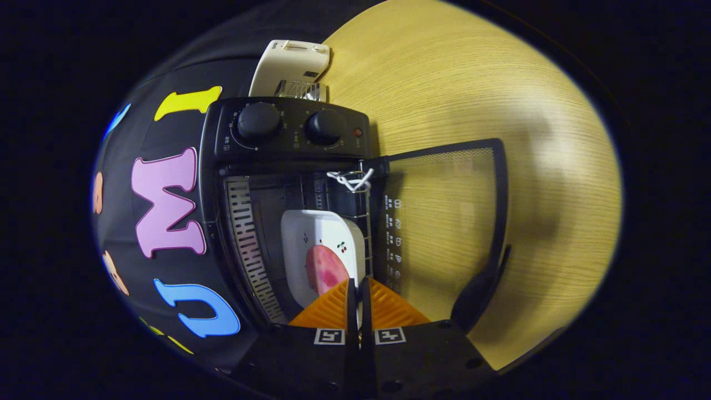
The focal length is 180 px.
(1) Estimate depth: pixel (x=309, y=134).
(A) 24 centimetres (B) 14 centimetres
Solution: (B) 14 centimetres
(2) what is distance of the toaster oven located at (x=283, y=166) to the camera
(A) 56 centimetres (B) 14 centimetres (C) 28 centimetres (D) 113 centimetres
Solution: (B) 14 centimetres
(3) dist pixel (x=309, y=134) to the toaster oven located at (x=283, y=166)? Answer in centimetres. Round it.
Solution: 4 centimetres.
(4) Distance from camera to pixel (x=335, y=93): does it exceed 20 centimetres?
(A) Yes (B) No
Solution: (A) Yes
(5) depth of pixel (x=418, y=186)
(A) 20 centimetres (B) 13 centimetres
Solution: (A) 20 centimetres
